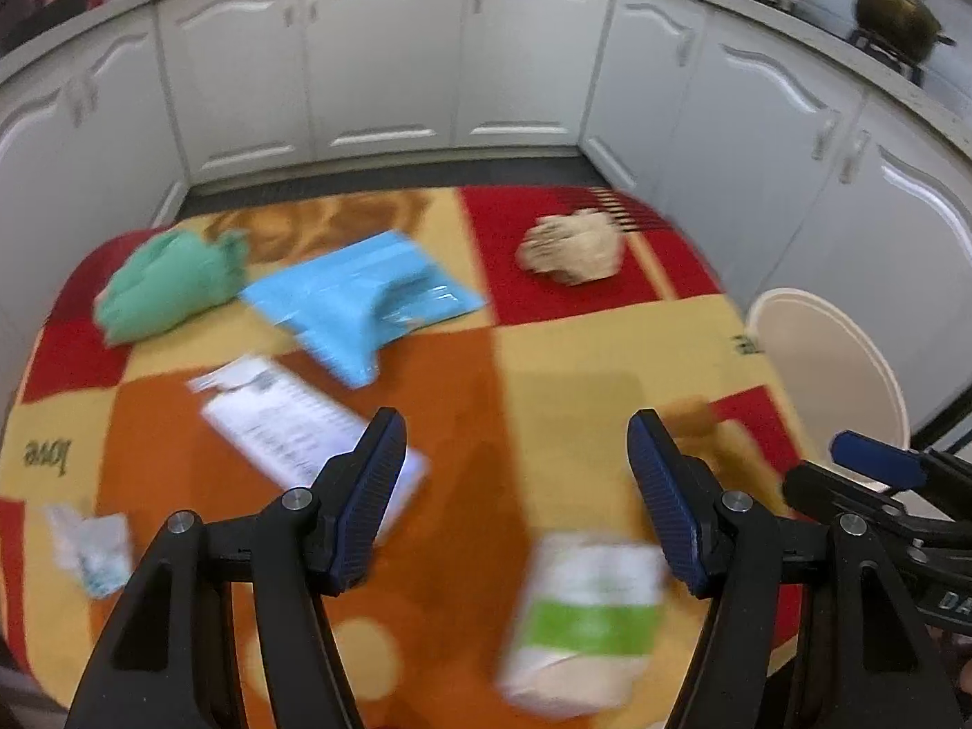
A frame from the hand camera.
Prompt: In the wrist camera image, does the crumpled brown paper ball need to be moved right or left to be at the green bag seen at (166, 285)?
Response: left

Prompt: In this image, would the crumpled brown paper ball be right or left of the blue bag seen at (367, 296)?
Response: right

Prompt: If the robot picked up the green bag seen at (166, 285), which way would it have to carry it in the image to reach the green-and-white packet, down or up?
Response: down

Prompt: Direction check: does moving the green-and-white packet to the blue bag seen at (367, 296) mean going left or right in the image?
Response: left

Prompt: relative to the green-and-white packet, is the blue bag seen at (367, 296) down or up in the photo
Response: up

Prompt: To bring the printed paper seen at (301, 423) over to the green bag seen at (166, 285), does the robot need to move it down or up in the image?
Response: up

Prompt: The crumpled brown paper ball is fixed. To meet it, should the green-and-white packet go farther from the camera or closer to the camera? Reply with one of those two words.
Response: farther

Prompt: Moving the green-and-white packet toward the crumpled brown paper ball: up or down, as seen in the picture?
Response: up

